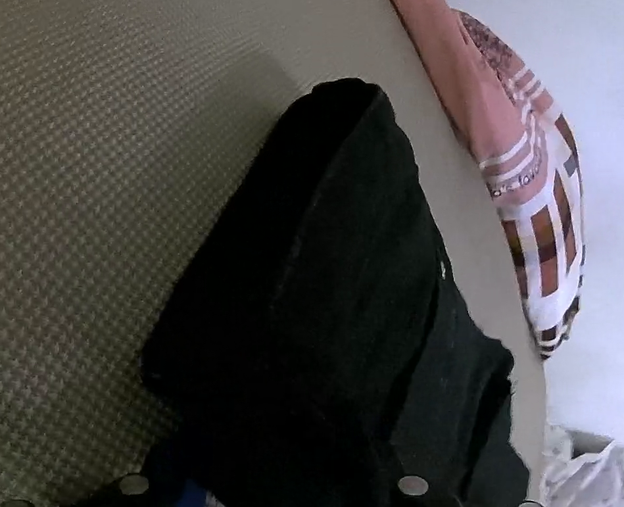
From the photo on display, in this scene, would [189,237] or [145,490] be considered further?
[189,237]

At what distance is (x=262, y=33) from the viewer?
7.50 inches

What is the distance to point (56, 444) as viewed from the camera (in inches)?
3.15

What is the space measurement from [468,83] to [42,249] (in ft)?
1.508

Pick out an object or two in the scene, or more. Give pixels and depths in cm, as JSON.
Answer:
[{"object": "pants", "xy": [322, 285], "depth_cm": 12.0}, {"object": "crumpled bag", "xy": [592, 489], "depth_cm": 93.4}]

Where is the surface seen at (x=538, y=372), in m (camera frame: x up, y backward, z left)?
(-0.232, -0.725, -0.484)

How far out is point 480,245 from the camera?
1.403 ft

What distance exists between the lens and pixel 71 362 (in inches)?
3.55

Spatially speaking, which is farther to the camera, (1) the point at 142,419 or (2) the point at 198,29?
(2) the point at 198,29

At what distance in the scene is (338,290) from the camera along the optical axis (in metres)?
0.126

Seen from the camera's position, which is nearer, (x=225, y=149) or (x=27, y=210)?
(x=27, y=210)

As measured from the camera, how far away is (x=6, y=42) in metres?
0.086

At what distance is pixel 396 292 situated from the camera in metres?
0.166

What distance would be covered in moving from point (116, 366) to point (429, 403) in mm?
164

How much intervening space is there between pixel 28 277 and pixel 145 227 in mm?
41

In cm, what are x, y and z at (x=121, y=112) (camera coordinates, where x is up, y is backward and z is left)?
(4.9, -11.8, 6.2)

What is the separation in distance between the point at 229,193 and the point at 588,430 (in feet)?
4.834

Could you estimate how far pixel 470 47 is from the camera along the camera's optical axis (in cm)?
41.5
